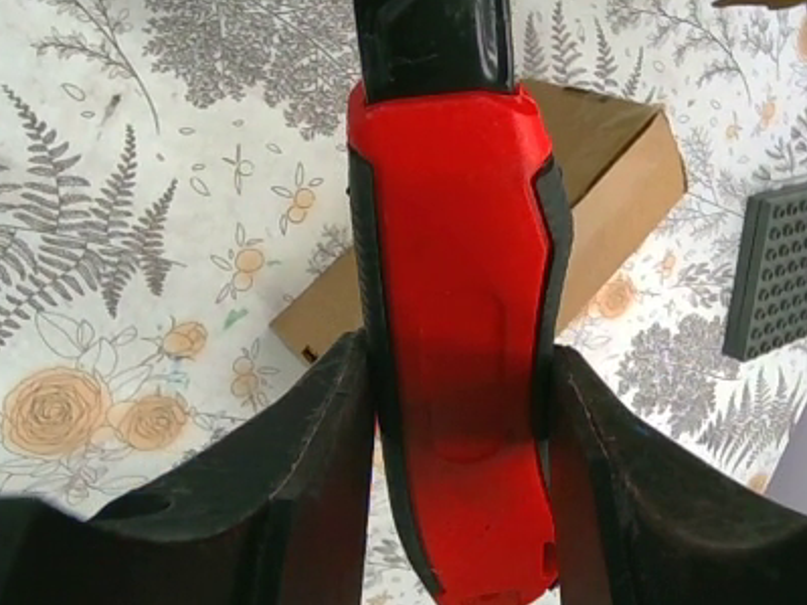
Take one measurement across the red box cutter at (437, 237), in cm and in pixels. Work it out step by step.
True size: about 3.3 cm
Edge pixels: (354, 247), (573, 222)
Apparent size = sqrt((573 - 354)^2 + (247 - 222)^2) = 220 px
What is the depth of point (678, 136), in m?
0.503
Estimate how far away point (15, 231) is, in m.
0.290
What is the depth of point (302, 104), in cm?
34.3
